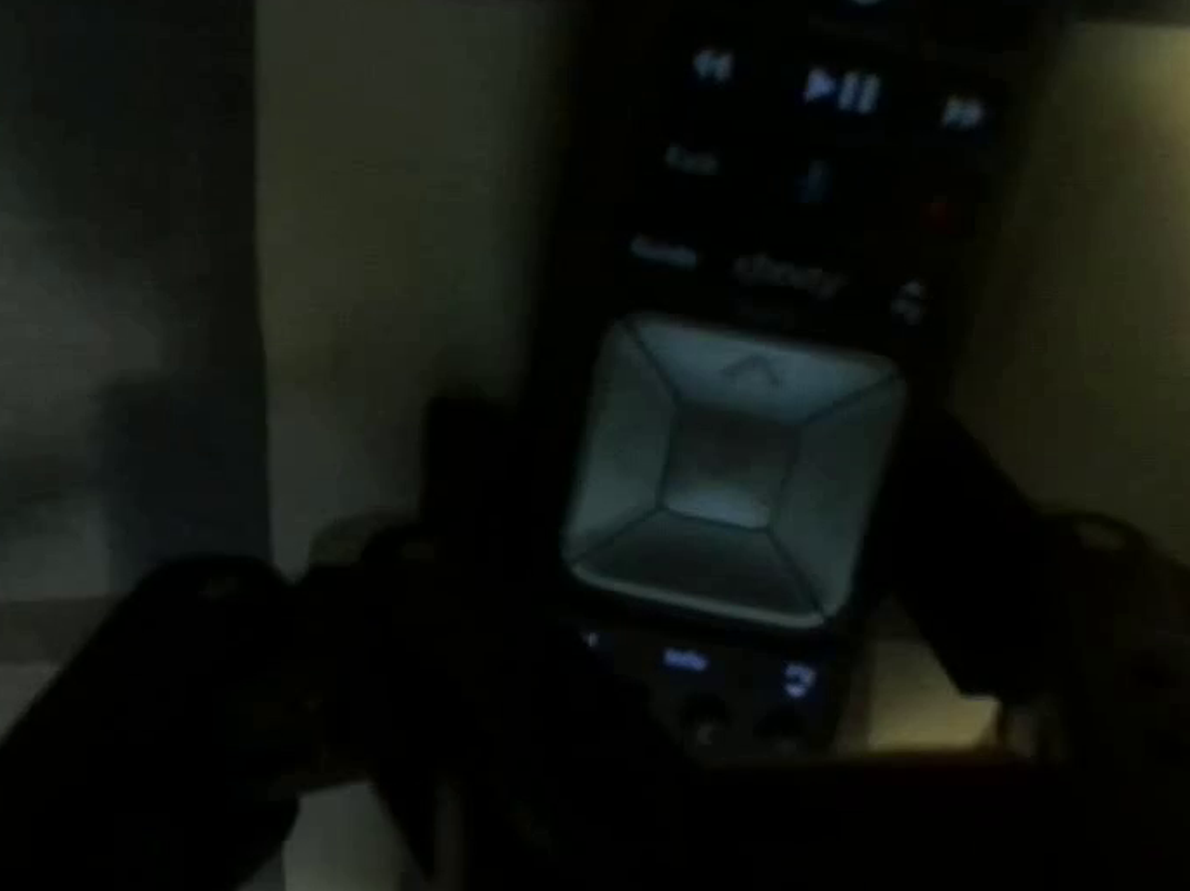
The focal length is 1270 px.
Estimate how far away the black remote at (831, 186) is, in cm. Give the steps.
Physical span ~ 4.1 cm
Endpoints: (583, 105), (976, 234)
Apparent span = sqrt((976 - 583)**2 + (234 - 105)**2) = 414 px
Depth = focal length * physical span / apparent span = 1270 * 4.1 / 414 = 12.6 cm
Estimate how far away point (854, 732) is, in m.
0.158
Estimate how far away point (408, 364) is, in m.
0.145
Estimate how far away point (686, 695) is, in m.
0.144
